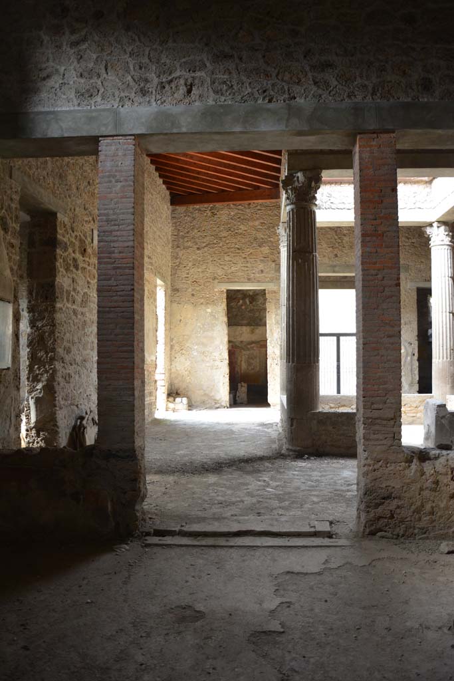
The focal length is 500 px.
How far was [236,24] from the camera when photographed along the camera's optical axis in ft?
14.9

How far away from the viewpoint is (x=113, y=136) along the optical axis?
15.2 feet

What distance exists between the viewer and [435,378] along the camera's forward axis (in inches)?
474

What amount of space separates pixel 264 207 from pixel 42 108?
10.3 metres

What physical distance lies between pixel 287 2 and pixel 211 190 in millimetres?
9256

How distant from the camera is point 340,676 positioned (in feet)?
8.46

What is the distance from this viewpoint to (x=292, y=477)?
6.57 m

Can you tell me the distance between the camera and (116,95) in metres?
4.62

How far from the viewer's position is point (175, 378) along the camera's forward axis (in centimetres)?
1438

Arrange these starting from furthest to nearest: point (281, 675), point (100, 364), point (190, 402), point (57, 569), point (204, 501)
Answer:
1. point (190, 402)
2. point (204, 501)
3. point (100, 364)
4. point (57, 569)
5. point (281, 675)

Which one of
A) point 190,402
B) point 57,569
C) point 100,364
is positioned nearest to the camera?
point 57,569

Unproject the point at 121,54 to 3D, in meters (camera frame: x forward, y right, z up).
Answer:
(4.61, -0.97, 2.65)

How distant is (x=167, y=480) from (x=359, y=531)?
2.73 metres

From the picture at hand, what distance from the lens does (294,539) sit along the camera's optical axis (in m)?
4.39

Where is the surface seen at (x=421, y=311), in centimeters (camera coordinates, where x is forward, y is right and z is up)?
(1780, 693, 103)

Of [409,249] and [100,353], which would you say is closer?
[100,353]

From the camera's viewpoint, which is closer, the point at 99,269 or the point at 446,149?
the point at 99,269

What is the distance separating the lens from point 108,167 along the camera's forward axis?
4660mm

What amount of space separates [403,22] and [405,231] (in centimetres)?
1094

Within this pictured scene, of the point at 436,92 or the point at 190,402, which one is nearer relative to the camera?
the point at 436,92

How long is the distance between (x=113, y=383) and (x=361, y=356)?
2.30 m

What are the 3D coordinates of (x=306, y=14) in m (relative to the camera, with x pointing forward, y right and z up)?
(4.50, 0.72, 2.94)

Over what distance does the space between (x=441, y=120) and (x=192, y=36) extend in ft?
7.82
